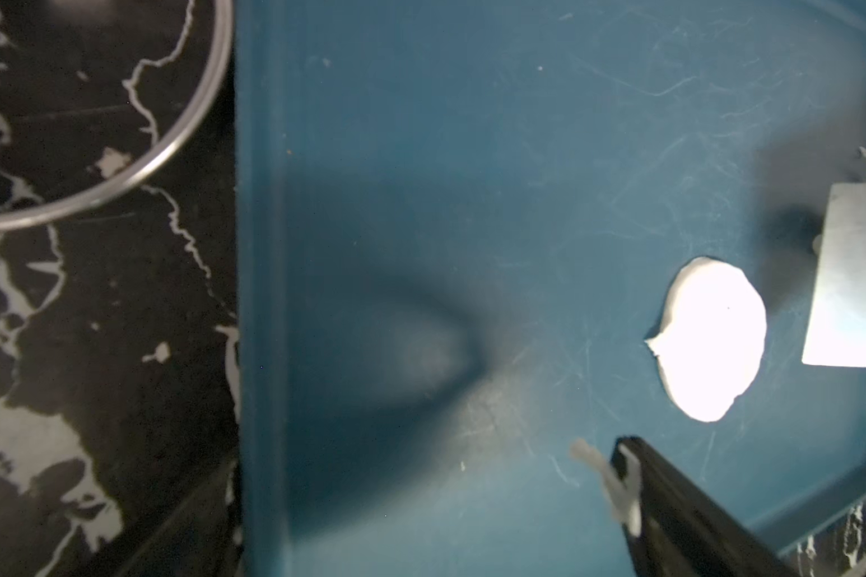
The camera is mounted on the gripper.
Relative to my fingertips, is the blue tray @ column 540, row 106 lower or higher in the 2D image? higher
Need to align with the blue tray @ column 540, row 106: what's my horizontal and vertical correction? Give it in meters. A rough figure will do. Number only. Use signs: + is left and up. (-0.03, +0.07)
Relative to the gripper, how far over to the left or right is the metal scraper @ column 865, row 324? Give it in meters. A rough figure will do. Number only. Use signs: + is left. -0.18
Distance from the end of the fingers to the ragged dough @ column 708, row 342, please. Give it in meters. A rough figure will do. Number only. 0.13
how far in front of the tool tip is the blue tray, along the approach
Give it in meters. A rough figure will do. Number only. 0.07
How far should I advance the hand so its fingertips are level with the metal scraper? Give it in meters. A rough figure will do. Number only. 0.07
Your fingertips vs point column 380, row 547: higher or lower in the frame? higher
